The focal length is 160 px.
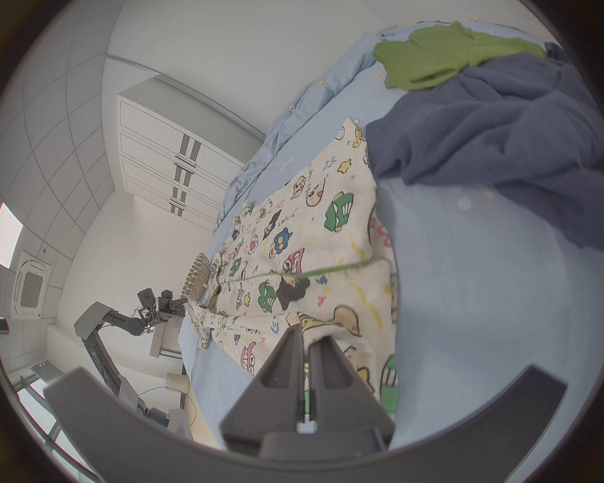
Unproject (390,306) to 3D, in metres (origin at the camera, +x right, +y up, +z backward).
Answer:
(0.057, -0.041, -0.093)

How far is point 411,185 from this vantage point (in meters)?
0.118

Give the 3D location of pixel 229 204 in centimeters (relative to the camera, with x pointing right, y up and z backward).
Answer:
(-48.3, 25.1, -102.6)

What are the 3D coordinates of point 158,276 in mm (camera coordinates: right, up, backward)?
(-2480, -609, -2236)

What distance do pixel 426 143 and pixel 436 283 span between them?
0.292 feet

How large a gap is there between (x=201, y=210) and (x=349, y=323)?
92.28 inches

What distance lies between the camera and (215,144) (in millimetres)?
1185

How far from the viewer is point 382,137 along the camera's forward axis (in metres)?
0.152

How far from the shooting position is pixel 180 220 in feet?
7.041

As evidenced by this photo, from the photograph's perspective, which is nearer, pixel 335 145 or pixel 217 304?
pixel 335 145

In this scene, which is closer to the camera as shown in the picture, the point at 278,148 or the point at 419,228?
the point at 419,228

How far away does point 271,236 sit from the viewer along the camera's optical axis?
279 mm

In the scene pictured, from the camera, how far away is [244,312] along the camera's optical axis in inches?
9.84

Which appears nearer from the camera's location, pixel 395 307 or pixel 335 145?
pixel 395 307

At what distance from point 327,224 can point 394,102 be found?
0.224 metres

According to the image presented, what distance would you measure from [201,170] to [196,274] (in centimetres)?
129.0

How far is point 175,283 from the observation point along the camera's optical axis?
2430 millimetres

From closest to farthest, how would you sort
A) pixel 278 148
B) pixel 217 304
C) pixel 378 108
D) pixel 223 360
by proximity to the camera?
pixel 378 108, pixel 223 360, pixel 217 304, pixel 278 148

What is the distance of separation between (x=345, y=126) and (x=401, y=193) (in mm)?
163

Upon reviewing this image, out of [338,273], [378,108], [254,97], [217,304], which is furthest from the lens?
[254,97]

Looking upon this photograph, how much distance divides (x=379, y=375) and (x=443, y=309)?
0.055 metres

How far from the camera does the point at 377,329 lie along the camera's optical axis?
3.56 inches

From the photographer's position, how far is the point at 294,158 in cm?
41.2
